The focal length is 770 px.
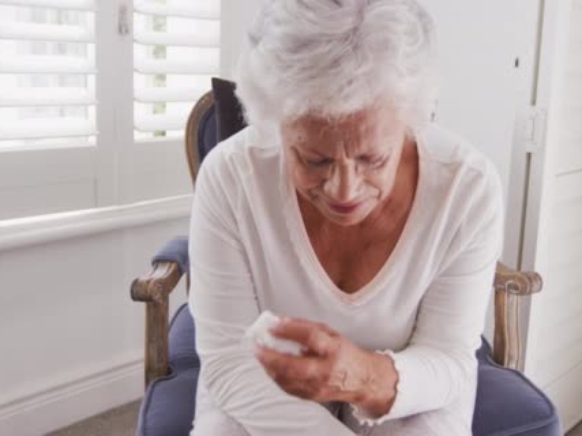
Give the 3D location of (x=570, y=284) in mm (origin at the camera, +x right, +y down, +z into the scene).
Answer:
(709, 168, 1928)

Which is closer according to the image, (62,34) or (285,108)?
(285,108)

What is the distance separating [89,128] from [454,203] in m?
1.21

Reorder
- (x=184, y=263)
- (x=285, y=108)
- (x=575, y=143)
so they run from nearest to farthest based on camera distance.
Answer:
(x=285, y=108) → (x=184, y=263) → (x=575, y=143)

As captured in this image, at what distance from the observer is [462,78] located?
6.97 ft

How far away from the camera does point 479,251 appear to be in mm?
1149

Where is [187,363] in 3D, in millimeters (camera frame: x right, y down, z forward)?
(-191, 269, 1442)

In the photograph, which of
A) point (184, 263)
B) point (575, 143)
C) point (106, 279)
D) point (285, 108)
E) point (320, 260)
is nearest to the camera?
point (285, 108)

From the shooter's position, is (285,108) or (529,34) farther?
(529,34)

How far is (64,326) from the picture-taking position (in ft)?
6.96

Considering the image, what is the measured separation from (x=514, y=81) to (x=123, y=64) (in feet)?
3.37

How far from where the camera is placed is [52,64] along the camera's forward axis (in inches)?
75.7

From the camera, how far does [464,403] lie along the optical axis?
1.17 meters

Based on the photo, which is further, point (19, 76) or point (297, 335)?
point (19, 76)

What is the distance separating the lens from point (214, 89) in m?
1.58

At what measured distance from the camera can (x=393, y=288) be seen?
1141 mm

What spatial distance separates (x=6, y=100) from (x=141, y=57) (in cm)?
41

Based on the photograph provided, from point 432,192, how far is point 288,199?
8.5 inches

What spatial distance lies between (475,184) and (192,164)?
2.48 feet

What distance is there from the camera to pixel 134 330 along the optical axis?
2.29 metres

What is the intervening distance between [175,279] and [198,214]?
0.29m

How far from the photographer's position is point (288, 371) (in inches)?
33.2

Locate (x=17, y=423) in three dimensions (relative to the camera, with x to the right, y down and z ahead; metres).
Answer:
(-0.72, 0.54, 2.07)
